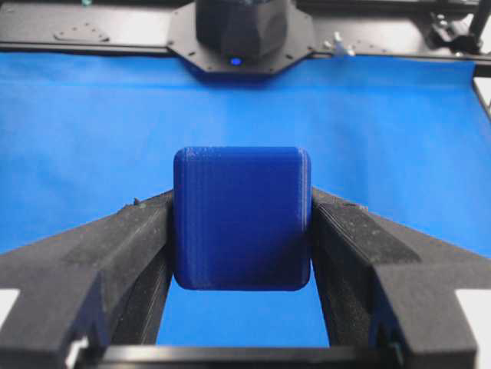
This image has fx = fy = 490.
farther from camera (the spot at (x=79, y=280) vs the spot at (x=124, y=322)): the spot at (x=124, y=322)
the block at (x=242, y=217) depth (from camera): 137 millimetres
the spot at (x=227, y=49)/the spot at (x=347, y=266) farther from lens: the spot at (x=227, y=49)
the spot at (x=383, y=13) camera range: 770 millimetres
nearer item, the spot at (x=95, y=109) vs the spot at (x=16, y=278): the spot at (x=16, y=278)
